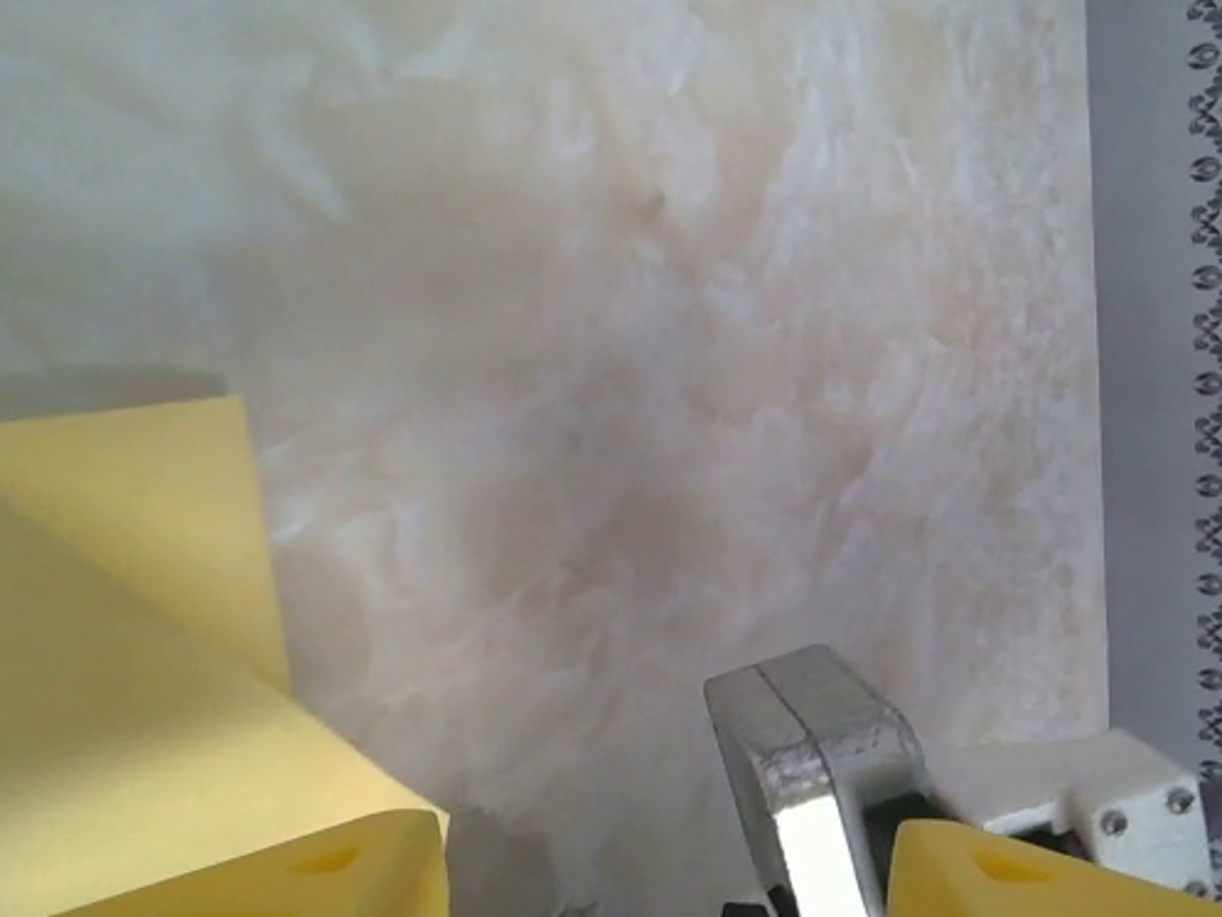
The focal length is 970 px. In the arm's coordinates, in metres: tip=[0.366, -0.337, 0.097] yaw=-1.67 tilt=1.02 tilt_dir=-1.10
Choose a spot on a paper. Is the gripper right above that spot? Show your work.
Paper: at (65, 647)
Going straight down, the gripper lands at: (224, 746)
Gap right in the image ≈ -0.022 m
Gap up in the image ≈ 0.016 m
Image right, in the arm's axes = (cos(yaw), sin(yaw)) = (cos(-1.67), sin(-1.67)) = (-0.099, -0.995)
Image up, in the arm's axes = (-sin(yaw), cos(yaw)) = (0.995, -0.099)
Move = gap right × image right + gap up × image up = -0.022 × (-0.099, -0.995) + 0.016 × (0.995, -0.099) = (0.018, 0.020) m
New position = tip + move = (0.366, -0.337) + (0.018, 0.020) = (0.384, -0.317) m
Length of the move = √(0.018² + 0.020²) = 0.027 m
Lined up (within 0.02 m)? 0.027 ≥ 0.02, so no
